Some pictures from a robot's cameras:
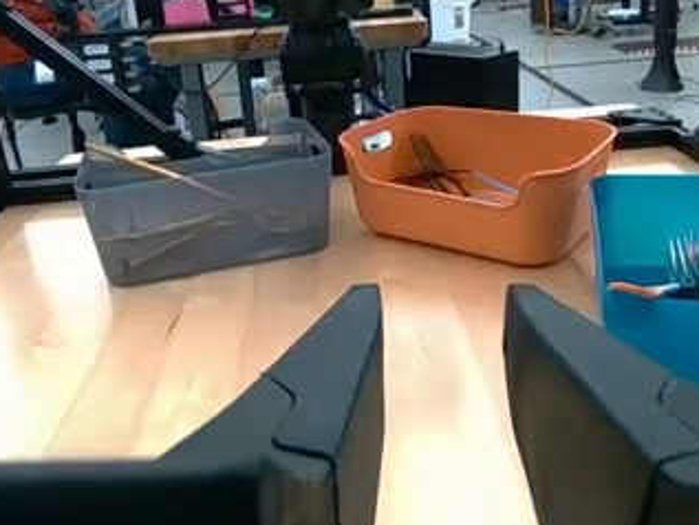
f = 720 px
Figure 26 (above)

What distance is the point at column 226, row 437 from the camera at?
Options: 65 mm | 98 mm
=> 65 mm
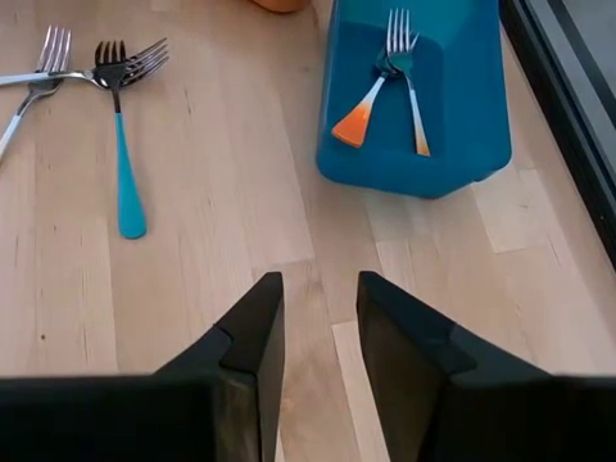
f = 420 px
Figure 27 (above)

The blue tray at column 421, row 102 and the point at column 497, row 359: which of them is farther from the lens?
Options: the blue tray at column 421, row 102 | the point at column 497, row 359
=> the blue tray at column 421, row 102
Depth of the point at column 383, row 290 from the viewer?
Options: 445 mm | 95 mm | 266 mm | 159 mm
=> 95 mm
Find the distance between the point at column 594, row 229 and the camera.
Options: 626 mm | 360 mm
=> 360 mm
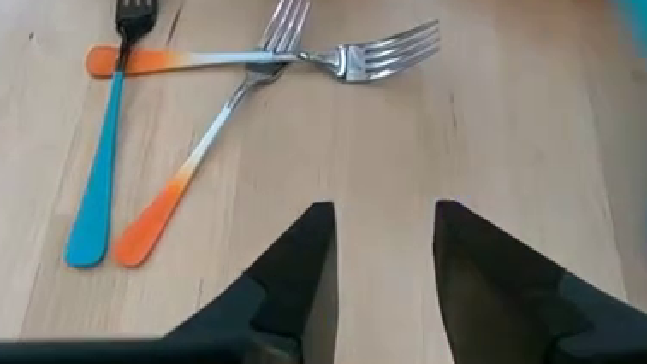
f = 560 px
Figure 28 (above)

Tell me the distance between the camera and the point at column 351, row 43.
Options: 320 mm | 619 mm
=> 320 mm
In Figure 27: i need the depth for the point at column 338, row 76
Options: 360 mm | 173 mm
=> 360 mm
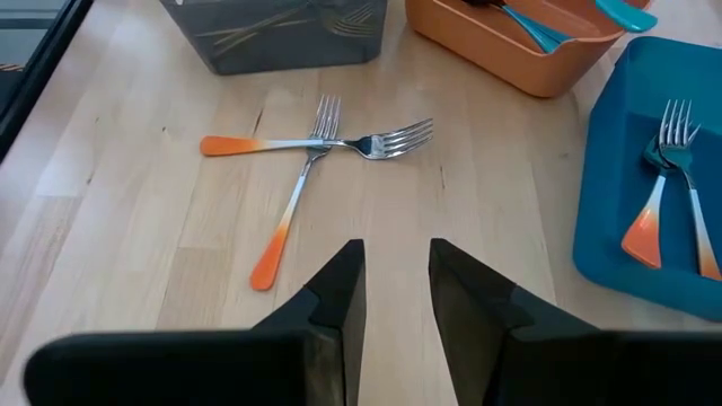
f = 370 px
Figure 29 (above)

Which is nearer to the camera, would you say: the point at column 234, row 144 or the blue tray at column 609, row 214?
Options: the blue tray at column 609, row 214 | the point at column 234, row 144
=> the blue tray at column 609, row 214
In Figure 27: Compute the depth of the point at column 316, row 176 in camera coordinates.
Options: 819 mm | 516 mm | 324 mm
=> 324 mm
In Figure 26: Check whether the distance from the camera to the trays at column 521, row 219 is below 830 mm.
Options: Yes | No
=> Yes
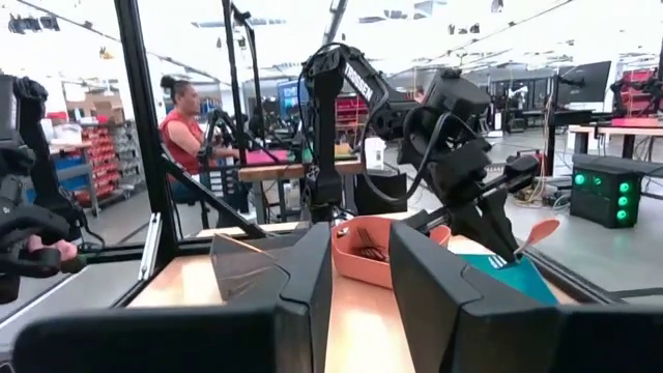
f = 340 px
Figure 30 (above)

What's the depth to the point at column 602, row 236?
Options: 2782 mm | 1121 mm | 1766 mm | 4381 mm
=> 2782 mm
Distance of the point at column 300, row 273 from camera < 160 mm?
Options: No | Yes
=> Yes
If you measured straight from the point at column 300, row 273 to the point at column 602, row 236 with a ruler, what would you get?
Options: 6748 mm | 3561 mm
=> 3561 mm
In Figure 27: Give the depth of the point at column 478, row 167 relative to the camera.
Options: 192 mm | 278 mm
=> 278 mm
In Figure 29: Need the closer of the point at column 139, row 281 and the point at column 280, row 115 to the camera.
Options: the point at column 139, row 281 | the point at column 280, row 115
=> the point at column 139, row 281
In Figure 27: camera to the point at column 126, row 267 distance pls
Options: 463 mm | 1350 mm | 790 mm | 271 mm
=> 271 mm
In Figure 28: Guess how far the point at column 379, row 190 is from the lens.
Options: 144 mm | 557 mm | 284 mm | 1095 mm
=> 284 mm
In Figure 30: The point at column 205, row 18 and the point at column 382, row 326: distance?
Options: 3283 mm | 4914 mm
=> 4914 mm
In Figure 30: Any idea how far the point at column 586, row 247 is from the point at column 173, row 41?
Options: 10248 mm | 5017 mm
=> 5017 mm
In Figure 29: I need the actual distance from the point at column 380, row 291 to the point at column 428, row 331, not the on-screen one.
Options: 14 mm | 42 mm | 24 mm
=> 42 mm
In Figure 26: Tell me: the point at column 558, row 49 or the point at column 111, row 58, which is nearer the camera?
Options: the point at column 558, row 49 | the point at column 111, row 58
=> the point at column 111, row 58
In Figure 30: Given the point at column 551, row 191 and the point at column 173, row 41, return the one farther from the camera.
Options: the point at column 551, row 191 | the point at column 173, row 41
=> the point at column 173, row 41
